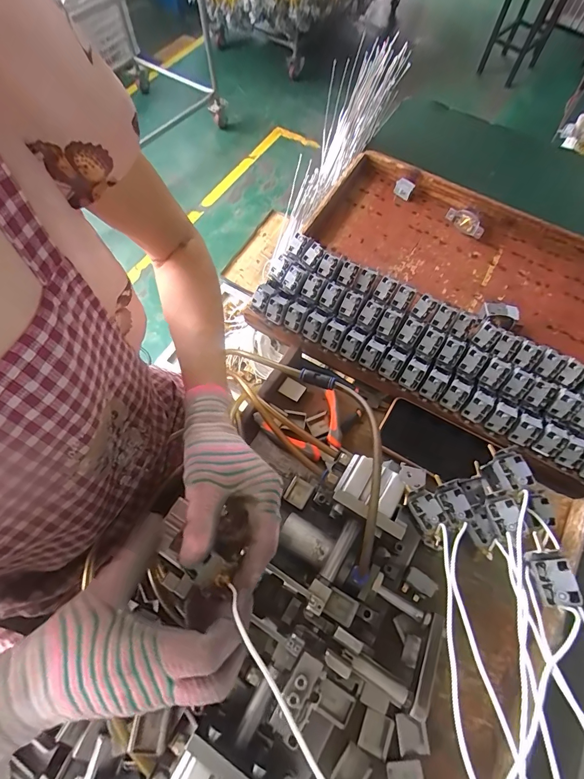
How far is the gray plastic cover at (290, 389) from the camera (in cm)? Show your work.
Edge pixels: (282, 384), (302, 395)
Actual size ≈ 3.1 cm
Size in pixels = √((302 - 282)² + (395 - 384)²) = 23 px
Focal length ≈ 380 px
Distance = focal length · actual size / size in pixels = 380 · 3.1 / 23 = 51.2 cm
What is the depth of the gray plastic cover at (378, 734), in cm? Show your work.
Edge pixels: (381, 713), (370, 754)
Actual size ≈ 3.9 cm
Size in pixels = √((381 - 370)² + (754 - 713)²) = 42 px
Distance = focal length · actual size / size in pixels = 380 · 3.9 / 42 = 35.3 cm
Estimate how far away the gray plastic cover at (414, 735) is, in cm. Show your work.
Edge pixels: (403, 713), (409, 755)
Actual size ≈ 3.9 cm
Size in pixels = √((409 - 403)² + (755 - 713)²) = 42 px
Distance = focal length · actual size / size in pixels = 380 · 3.9 / 42 = 35.3 cm
